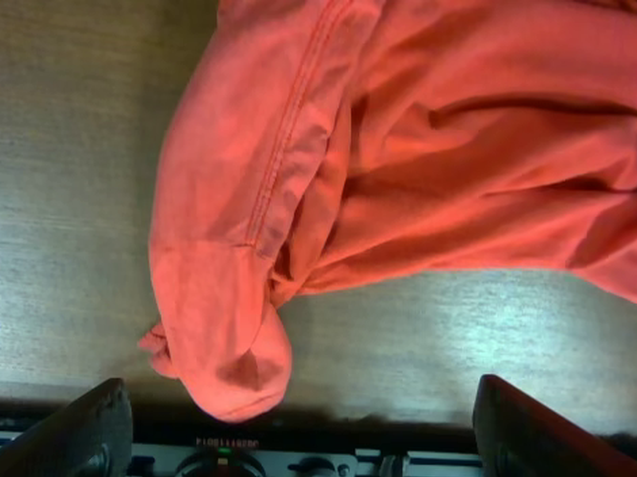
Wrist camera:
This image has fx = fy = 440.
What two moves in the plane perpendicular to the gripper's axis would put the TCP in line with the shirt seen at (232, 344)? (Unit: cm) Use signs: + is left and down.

4.5, 9.9

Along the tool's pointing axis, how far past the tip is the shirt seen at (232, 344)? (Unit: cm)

14.2

